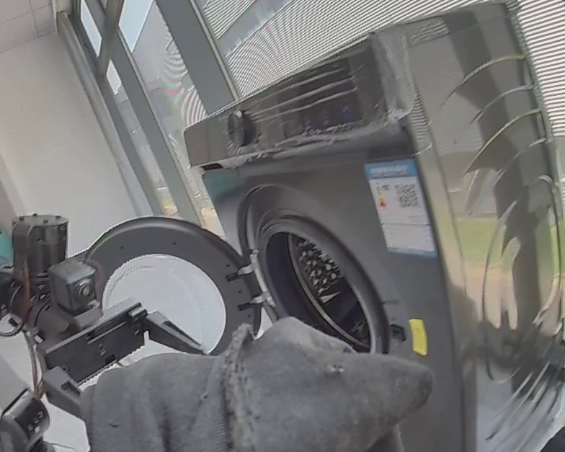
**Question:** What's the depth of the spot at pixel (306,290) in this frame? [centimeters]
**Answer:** Approximately 88.9 centimeters

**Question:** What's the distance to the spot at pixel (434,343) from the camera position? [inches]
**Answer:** Approximately 19.0 inches

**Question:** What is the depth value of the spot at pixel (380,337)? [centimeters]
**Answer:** Approximately 58.8 centimeters

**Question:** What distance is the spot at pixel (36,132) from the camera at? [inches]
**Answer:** Approximately 148.3 inches

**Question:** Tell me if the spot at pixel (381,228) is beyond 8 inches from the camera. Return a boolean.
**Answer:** True

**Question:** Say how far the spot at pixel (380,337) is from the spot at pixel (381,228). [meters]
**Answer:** Approximately 0.203 meters

